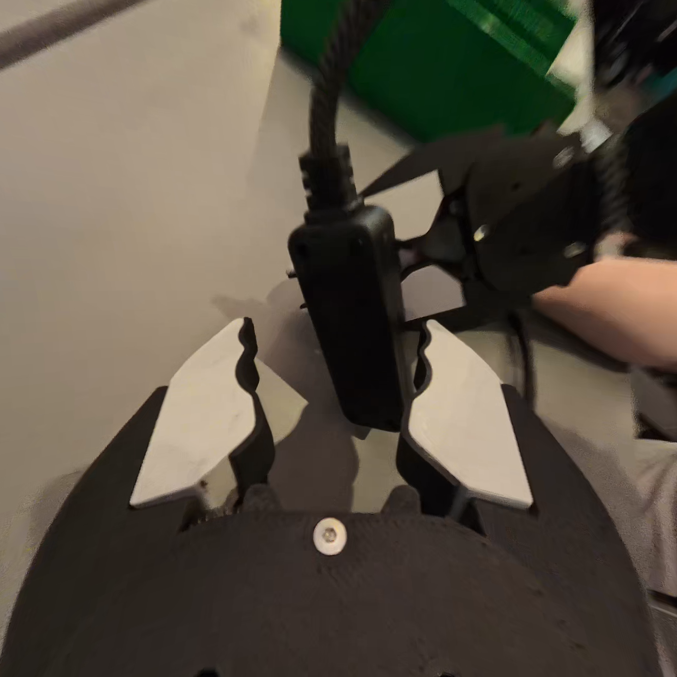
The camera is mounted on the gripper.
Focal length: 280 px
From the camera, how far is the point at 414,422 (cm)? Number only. 7.6
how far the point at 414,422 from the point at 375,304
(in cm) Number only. 5.1
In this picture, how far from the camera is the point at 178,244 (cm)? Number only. 18.6
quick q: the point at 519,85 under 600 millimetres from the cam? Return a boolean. True
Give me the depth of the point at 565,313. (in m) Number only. 0.264
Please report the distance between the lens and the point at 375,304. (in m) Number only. 0.112
